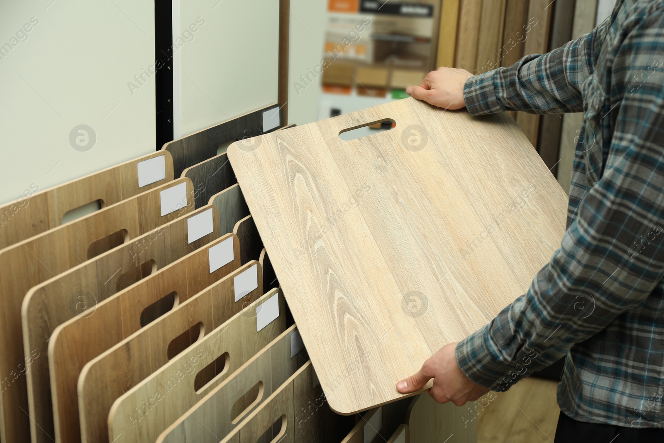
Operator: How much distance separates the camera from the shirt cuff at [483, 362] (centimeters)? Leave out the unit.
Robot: 119.7
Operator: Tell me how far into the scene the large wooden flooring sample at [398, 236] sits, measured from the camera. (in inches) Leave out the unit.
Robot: 55.8
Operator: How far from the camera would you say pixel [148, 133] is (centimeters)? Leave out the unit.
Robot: 150.4
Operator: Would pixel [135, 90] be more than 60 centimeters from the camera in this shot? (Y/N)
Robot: Y.
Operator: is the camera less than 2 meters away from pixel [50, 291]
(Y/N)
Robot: Y.
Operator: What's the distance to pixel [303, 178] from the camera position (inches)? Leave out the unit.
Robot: 57.5
